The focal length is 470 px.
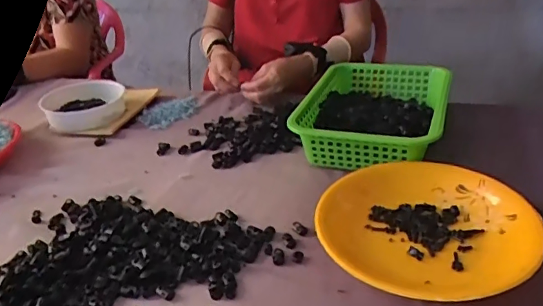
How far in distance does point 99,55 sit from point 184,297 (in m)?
1.092

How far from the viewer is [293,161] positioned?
0.738 metres

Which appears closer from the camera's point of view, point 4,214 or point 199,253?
point 199,253

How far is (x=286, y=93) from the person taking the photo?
39.61 inches

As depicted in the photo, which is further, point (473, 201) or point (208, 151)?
point (208, 151)

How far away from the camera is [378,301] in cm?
48.3

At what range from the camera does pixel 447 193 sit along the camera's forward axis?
61.9cm

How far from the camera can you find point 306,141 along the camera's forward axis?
0.700 meters

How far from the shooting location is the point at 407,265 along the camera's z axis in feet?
1.736

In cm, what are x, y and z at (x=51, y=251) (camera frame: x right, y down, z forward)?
(-27.0, 12.1, 57.8)

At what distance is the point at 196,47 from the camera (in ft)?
4.005

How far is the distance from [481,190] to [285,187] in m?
0.260

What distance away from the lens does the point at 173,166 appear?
77.9 cm

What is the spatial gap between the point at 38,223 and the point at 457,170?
584 millimetres

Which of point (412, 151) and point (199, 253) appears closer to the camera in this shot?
point (199, 253)

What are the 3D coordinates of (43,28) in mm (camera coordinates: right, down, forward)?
(-617, -336, 1273)

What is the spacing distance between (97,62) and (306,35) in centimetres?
66.7

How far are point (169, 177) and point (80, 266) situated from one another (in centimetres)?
22.4

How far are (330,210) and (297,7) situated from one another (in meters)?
0.604

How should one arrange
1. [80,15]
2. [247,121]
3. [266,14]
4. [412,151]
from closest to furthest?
1. [412,151]
2. [247,121]
3. [266,14]
4. [80,15]

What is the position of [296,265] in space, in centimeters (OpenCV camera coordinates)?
(2.9, 13.2, 55.0)

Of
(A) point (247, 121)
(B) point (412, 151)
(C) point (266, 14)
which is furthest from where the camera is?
(C) point (266, 14)

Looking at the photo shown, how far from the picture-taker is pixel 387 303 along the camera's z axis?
476 millimetres
